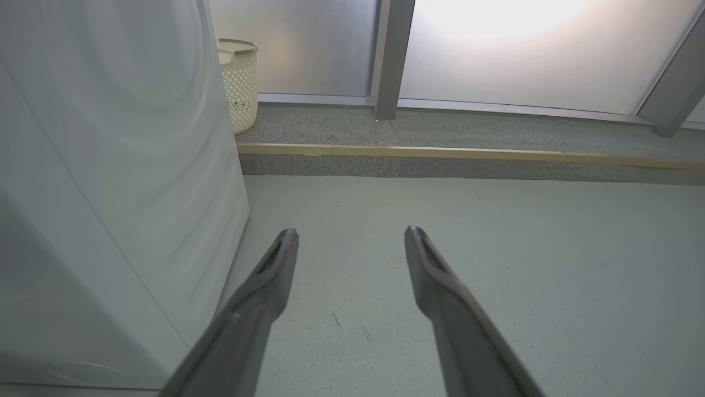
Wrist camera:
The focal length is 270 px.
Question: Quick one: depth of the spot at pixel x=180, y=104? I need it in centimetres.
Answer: 38.3 centimetres

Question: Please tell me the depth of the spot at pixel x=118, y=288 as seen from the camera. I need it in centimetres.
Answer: 27.2 centimetres

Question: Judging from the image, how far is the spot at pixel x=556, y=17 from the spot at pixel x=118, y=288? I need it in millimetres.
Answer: 1476 millimetres

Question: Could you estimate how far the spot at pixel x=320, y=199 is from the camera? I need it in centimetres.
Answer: 86.3 centimetres

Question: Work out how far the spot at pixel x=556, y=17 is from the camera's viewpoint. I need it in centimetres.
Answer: 99.4 centimetres

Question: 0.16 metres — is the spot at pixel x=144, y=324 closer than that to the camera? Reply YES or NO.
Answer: NO

